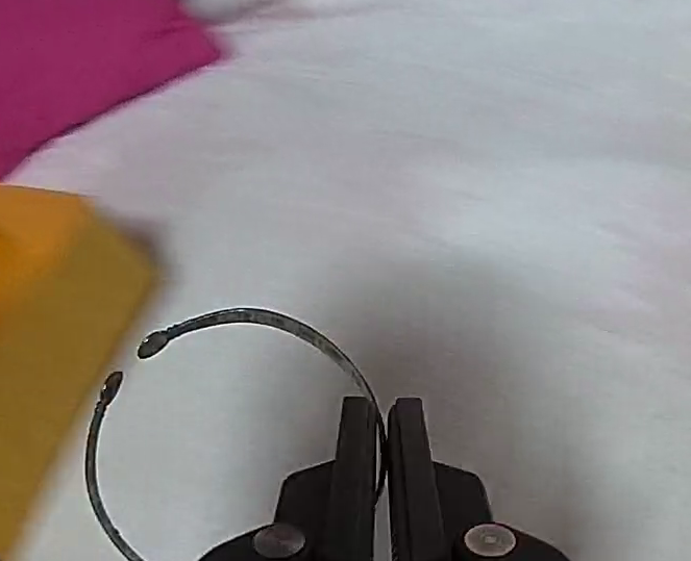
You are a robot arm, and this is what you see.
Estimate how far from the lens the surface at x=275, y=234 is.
35.4 cm
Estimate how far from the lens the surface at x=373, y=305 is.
30.5 cm
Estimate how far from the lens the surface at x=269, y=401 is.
28.5 cm
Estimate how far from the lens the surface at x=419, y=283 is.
30.6 cm
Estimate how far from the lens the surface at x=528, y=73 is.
39.7 cm
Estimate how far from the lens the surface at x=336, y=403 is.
27.6 cm
